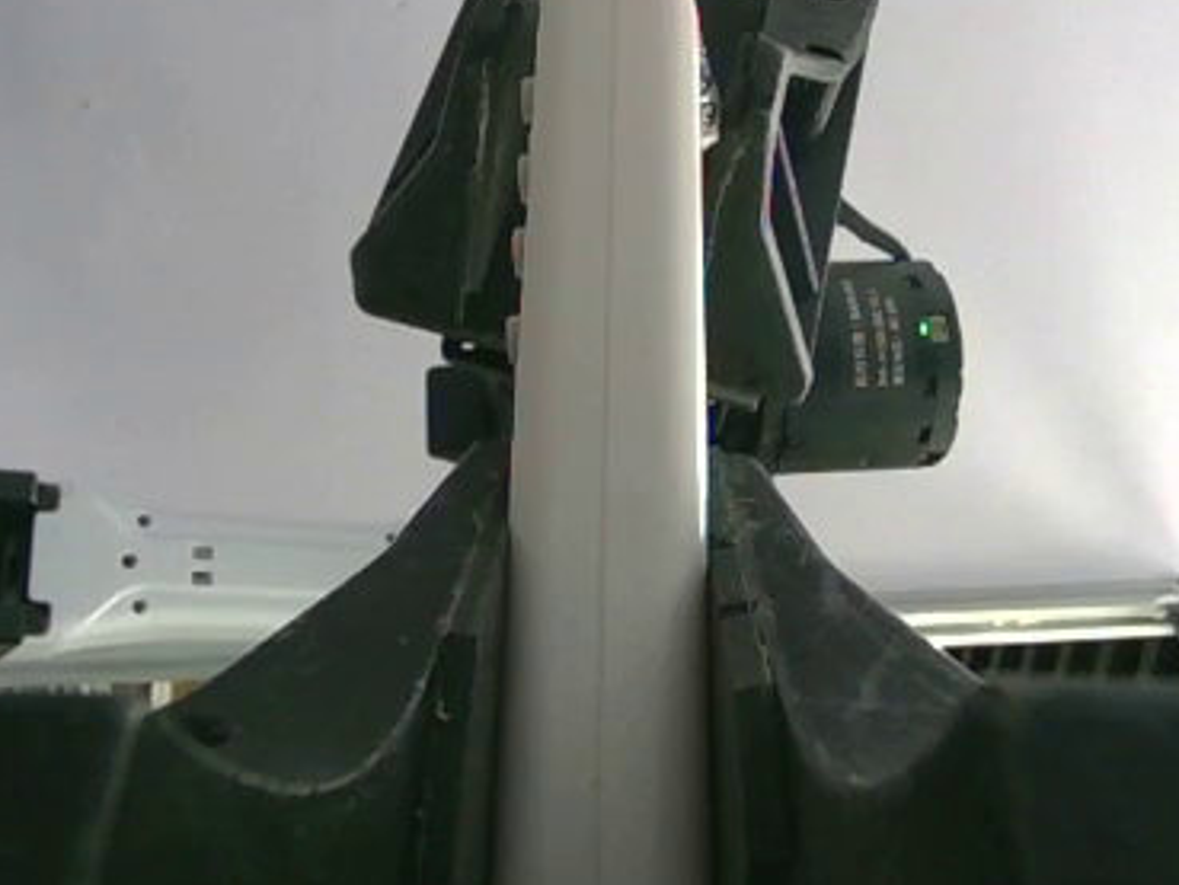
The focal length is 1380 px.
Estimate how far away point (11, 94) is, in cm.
75.9
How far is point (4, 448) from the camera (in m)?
0.84
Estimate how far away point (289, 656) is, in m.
0.09
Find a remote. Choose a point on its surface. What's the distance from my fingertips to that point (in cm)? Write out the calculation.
Where the fingertips would meet: at (596, 462), depth ~ 14.9 cm
Remote: at (615, 257), depth ~ 12.3 cm
Ahead = object depth - fingertip depth = 12.3 - 14.9 = -2.6 cm
Right of the fingertips ~ 0.2 cm
Down from the fingertips ~ -2.1 cm
Distance = sqrt(ahead**2 + right**2 + down**2) = sqrt((-2.6)**2 + 0.2**2 + (-2.1)**2) = 3.3 cm
